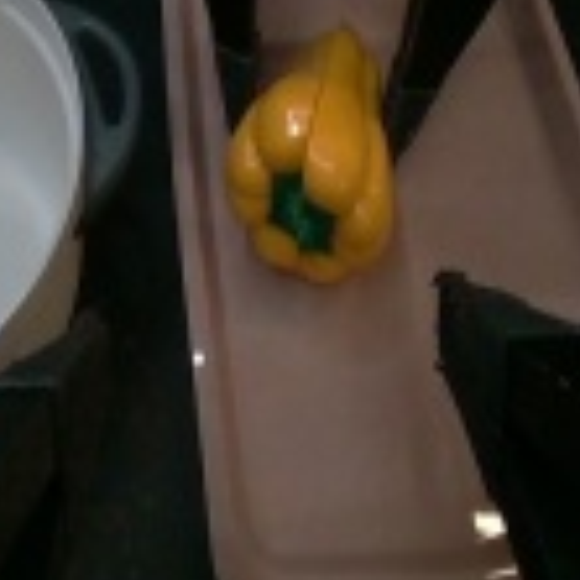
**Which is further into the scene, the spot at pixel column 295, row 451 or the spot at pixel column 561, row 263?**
The spot at pixel column 561, row 263

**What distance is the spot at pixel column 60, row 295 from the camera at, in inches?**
7.6 inches

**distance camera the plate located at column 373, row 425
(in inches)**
9.3 inches

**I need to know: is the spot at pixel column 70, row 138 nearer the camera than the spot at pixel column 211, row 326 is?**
Yes

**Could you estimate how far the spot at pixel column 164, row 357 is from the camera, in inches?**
9.3 inches

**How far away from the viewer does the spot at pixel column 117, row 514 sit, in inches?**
8.6 inches

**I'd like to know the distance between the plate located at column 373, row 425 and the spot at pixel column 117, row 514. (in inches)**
2.9 inches

